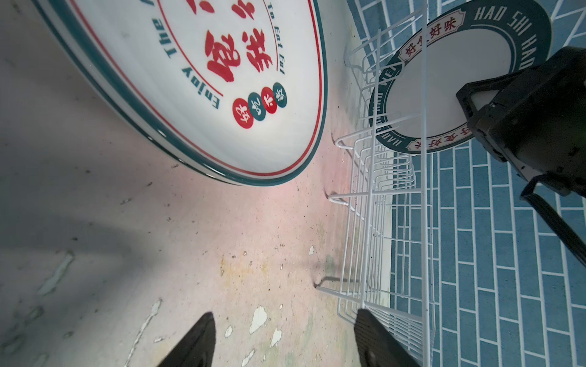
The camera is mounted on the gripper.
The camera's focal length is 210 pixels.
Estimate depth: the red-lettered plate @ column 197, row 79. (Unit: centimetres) Approx. 11.4 centimetres.
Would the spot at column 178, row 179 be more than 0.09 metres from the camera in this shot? Yes.
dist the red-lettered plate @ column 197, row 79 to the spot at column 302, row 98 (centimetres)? Approx. 10.5 centimetres.
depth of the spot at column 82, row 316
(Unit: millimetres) Approx. 90 millimetres.
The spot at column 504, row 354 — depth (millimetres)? Approx. 544 millimetres.
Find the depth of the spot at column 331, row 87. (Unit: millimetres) Approx. 303 millimetres.
